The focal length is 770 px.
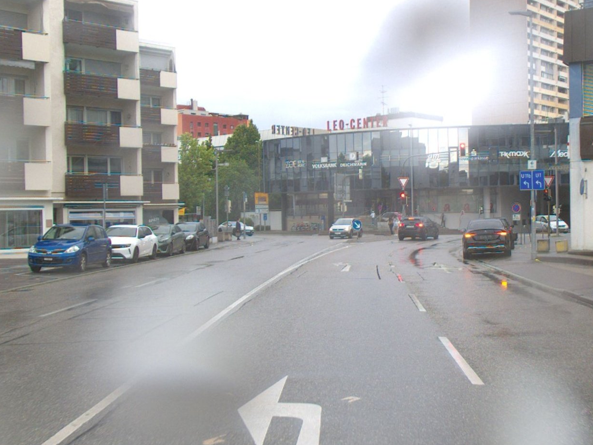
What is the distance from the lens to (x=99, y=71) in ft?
158

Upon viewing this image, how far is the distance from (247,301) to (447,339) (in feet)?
17.0

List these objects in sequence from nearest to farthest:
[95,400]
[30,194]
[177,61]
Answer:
[95,400]
[30,194]
[177,61]

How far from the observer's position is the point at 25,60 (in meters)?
35.2

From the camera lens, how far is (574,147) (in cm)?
2977

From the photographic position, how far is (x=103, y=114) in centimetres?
4875

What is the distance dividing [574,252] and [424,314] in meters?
18.7

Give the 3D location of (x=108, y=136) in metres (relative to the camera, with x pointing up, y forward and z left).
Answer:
(5.07, 48.52, 11.50)

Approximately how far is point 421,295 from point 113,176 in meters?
36.7

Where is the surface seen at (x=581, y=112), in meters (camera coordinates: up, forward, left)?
(4.11, 29.59, -11.15)

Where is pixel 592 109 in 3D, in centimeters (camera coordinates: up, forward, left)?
(421, 2946, -1152)

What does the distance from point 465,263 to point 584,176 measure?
6.76 m

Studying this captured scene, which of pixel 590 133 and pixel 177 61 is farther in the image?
pixel 177 61

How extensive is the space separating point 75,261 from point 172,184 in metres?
35.6

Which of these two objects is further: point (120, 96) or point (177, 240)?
point (120, 96)

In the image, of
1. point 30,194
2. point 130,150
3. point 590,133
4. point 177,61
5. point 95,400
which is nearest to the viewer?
point 95,400

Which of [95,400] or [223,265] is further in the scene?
[223,265]

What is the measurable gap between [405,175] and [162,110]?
63.1ft

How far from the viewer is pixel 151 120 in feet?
196

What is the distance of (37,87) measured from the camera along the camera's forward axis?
36895mm

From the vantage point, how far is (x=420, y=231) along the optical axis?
48.0 metres

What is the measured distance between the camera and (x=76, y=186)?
4524 cm

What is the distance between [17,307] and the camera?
1524cm
